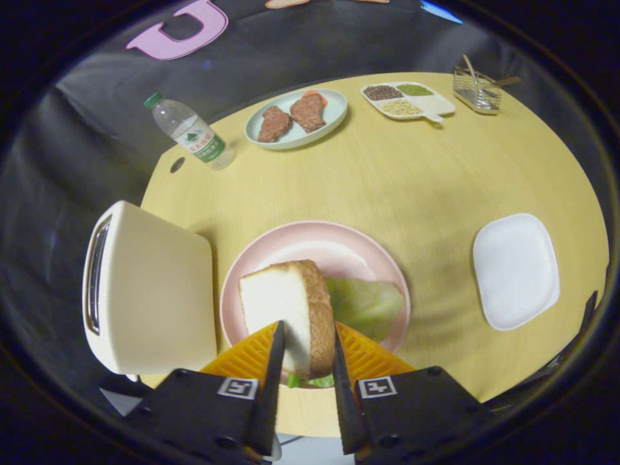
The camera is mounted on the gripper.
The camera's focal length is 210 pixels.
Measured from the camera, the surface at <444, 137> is 10.6 in away.
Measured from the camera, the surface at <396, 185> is 10.4 in away.
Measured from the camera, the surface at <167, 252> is 8.4 in away.
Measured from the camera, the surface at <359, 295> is 7.8 in away.
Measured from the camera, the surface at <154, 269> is 7.3 in away.
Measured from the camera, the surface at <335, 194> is 11.4 in away.
